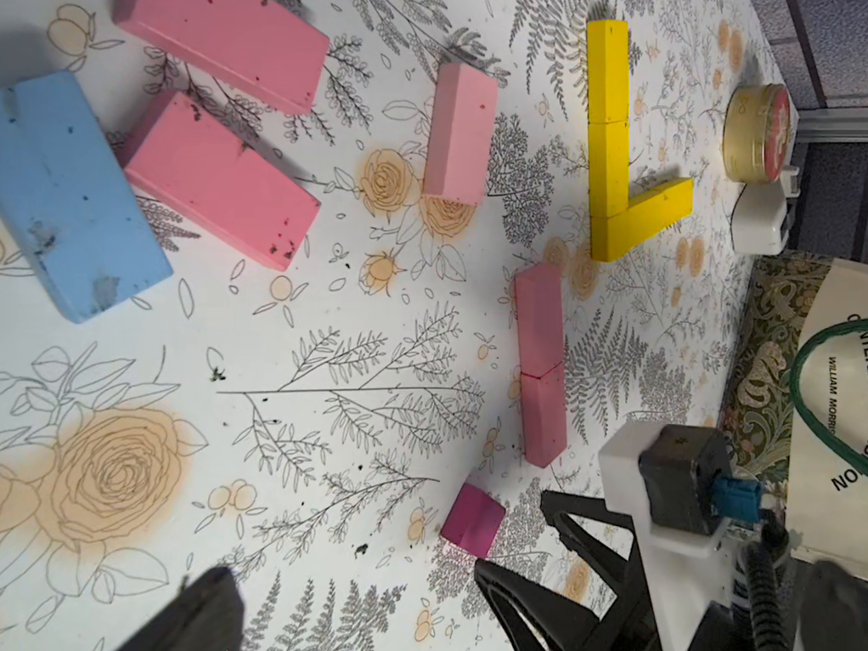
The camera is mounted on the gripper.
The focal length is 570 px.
[INFO] sideways and up-down end effector shift to the blue brick at pixel 26,131: 4.9 inches to the left, then 2.0 inches up
[INFO] depth reading for the blue brick at pixel 26,131: 5.8 inches
[INFO] horizontal and vertical gripper correction for the pink block at pixel 191,7: 3.8 inches to the left, then 2.9 inches up
[INFO] the magenta cube at pixel 474,520 distance along gripper axis: 6.4 inches
